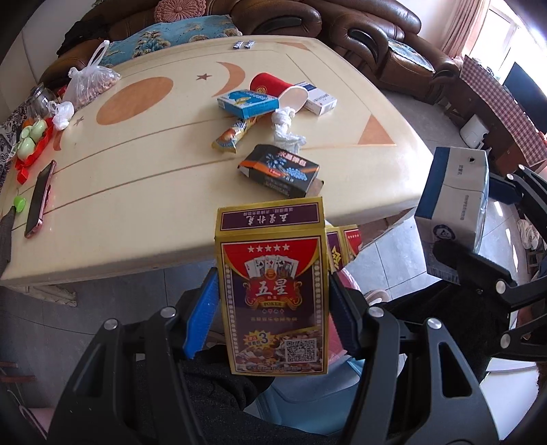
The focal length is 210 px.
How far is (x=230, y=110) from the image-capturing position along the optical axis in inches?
11.49

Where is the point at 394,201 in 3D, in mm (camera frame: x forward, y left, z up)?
(288, -188, 29)

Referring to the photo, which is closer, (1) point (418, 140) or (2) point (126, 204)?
(2) point (126, 204)

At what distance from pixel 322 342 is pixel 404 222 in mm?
924

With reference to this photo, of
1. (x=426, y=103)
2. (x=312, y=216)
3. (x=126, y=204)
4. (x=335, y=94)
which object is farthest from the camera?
(x=426, y=103)

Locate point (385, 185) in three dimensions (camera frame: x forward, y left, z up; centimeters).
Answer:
(29.7, -17.7, 5.6)

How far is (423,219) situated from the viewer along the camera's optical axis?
9.3 cm

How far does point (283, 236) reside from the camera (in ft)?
0.34

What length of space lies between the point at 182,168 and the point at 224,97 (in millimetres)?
152

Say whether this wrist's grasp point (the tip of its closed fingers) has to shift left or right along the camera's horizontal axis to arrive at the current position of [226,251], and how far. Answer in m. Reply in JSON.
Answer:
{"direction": "left", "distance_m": 0.025}

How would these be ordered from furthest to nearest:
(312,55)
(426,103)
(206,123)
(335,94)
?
(426,103) > (312,55) > (335,94) > (206,123)

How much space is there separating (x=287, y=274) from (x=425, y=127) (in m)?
1.81

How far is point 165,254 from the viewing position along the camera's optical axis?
0.23m

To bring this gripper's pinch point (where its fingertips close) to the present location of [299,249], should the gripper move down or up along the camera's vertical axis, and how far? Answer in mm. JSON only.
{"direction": "up", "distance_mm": 21}

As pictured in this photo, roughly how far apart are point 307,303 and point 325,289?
1.1 centimetres

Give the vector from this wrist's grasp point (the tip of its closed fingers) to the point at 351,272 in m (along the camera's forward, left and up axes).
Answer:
(0.574, -0.281, -0.155)

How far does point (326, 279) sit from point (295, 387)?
67.2cm

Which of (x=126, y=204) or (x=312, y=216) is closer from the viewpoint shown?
(x=312, y=216)

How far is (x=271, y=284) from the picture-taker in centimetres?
10.3

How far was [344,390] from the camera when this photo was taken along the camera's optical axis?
14.21 inches

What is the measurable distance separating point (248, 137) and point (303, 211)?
0.803ft

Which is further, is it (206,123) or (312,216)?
(206,123)

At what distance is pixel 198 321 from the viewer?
78 mm

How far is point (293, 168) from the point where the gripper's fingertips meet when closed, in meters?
0.16

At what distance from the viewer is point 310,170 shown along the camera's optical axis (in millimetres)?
253

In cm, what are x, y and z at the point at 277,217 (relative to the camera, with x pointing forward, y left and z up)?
(10.7, -0.2, 0.1)

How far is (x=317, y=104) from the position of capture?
0.34 m
